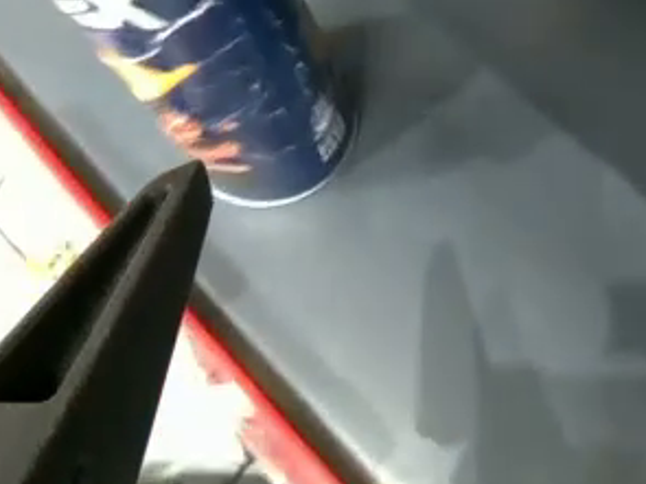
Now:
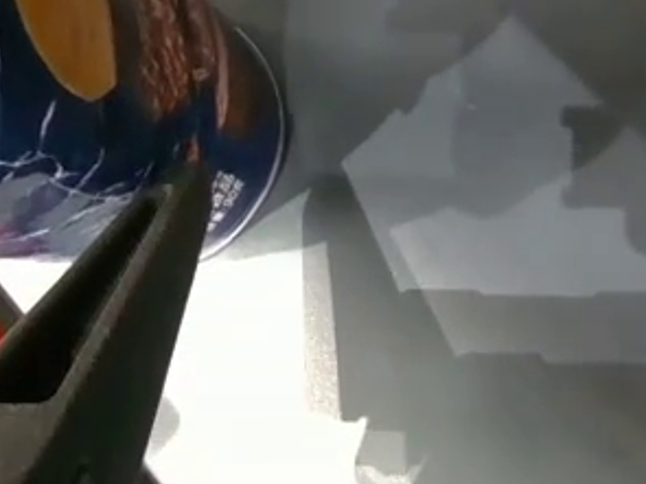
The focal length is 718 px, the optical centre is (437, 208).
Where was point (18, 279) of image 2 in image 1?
hidden
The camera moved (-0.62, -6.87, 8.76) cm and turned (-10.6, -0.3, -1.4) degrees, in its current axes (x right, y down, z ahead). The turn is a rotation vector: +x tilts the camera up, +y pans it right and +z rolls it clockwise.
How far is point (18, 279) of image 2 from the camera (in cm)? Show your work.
Match in image 1: hidden, so can't triangulate
Depth by eye ≈ 19.8 cm
